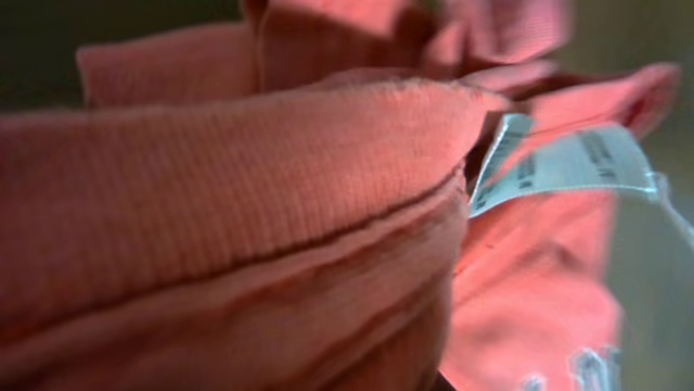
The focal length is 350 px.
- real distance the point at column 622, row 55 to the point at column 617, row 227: 10.8 cm
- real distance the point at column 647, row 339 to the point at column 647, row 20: 22.3 cm
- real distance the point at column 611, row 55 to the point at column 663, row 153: 9.5 cm
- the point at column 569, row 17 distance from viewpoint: 18.9 cm
